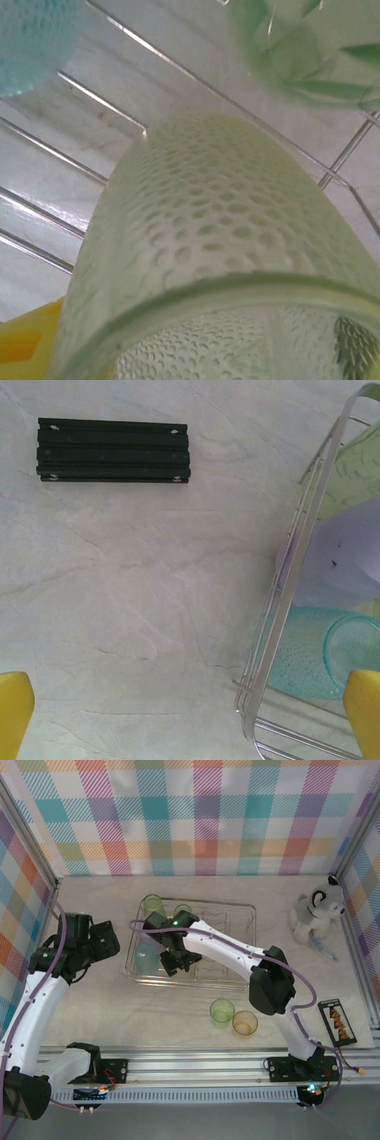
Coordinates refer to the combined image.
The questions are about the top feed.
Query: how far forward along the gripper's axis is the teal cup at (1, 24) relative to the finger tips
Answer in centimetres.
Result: 4.6 centimetres.
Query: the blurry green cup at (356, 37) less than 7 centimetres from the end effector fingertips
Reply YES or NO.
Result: NO
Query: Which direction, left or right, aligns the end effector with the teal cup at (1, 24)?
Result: Confirmed: left.
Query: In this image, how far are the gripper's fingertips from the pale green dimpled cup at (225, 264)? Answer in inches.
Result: The pale green dimpled cup at (225, 264) is 1.7 inches away.
